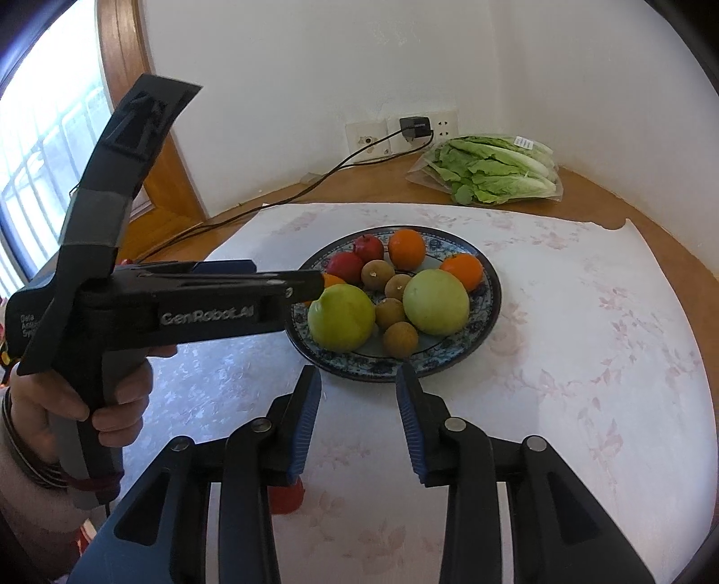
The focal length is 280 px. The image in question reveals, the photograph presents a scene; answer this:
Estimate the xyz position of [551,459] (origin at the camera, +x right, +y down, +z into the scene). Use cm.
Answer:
(5.5, 4.6, 5.5)

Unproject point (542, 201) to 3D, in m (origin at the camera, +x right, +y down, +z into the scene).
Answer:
(0.272, -0.147, 0.329)

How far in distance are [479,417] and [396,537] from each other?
0.284 ft

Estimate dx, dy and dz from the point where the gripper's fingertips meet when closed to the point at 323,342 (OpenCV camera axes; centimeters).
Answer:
(-2.5, -0.9, 5.2)

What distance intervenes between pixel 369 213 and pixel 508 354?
0.260 m

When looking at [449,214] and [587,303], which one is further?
[449,214]

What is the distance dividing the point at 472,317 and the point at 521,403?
0.241ft

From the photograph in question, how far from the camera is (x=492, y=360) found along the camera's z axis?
17.3cm

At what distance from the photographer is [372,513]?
11.8cm

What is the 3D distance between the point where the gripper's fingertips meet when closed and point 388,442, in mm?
53

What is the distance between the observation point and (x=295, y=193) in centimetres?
48.6

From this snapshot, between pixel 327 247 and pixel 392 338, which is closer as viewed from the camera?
pixel 392 338

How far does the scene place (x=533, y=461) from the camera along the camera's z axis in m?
0.057

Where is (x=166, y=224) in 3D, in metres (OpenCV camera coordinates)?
(-0.403, -0.159, 0.461)

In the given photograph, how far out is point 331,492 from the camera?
130 millimetres

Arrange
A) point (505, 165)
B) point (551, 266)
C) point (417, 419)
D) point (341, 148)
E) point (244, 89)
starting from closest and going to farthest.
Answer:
point (417, 419)
point (551, 266)
point (505, 165)
point (244, 89)
point (341, 148)

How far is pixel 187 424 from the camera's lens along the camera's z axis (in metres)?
0.171

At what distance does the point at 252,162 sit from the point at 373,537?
23.14 inches

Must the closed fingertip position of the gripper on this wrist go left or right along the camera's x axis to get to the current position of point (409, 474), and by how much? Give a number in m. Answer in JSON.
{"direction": "right", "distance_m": 0.027}

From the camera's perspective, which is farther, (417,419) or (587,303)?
(587,303)

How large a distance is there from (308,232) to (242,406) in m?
0.234

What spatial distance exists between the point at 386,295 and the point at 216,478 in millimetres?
169

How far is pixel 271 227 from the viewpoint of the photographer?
0.382 meters

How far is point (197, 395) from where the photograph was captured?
19.1 centimetres

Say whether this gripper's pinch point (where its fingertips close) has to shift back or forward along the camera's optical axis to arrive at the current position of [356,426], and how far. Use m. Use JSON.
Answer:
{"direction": "forward", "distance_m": 0.030}

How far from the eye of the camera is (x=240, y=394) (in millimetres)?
187

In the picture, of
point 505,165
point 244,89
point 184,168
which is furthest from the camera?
point 184,168
